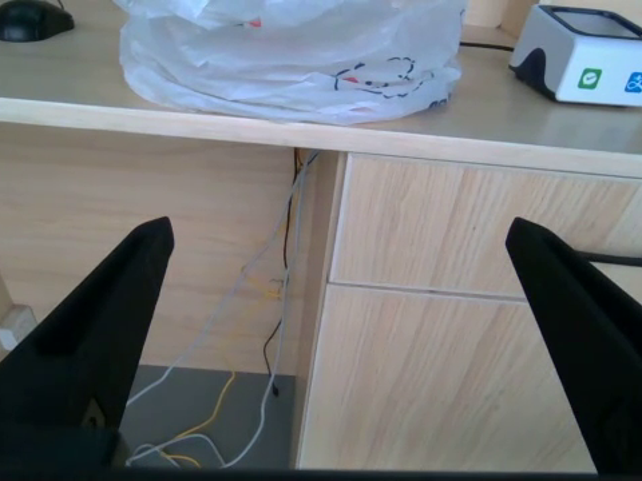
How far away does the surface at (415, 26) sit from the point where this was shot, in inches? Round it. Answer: 11
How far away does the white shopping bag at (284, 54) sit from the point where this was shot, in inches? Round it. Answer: 10
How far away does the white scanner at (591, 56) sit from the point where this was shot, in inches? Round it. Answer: 15
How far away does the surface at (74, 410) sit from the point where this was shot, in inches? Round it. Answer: 3
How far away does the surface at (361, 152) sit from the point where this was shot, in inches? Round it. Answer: 12
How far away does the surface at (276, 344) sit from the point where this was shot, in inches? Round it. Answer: 42
